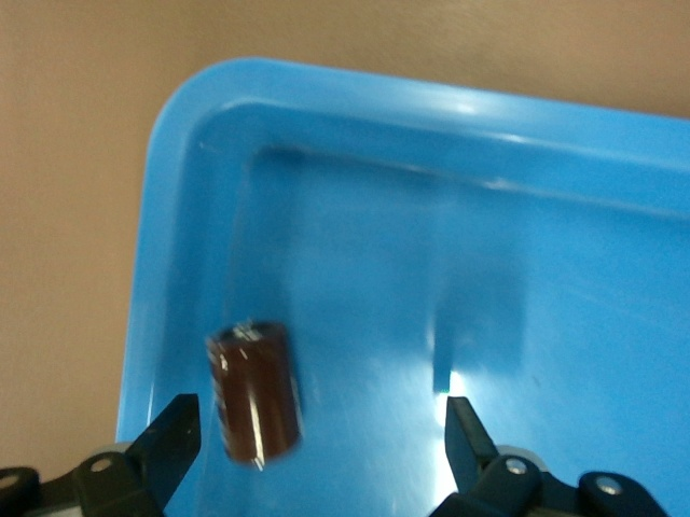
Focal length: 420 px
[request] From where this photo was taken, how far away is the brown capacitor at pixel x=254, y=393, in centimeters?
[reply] Its depth is about 15.3 centimeters.
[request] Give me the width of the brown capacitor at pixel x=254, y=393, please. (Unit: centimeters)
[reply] Best guess: 3.0 centimeters.
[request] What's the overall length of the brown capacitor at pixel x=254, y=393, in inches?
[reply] It measures roughly 2.1 inches.
